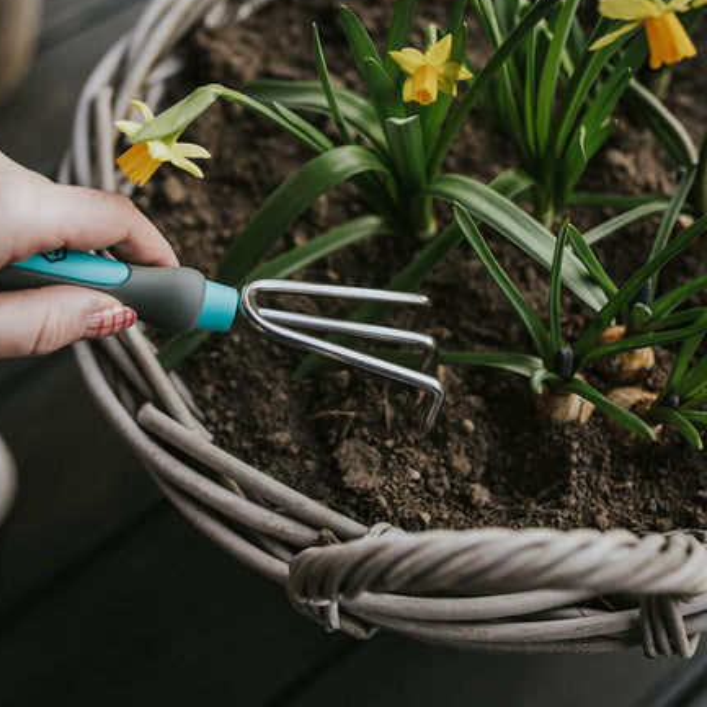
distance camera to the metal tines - 59.4 cm
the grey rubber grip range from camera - 56.2 cm
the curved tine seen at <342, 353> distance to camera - 59.3 cm
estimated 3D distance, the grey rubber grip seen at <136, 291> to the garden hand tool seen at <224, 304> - 4.4 cm
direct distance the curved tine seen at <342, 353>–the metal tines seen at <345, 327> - 1.3 cm
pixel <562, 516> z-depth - 60.8 cm
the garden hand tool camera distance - 58.1 cm
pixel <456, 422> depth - 64.6 cm
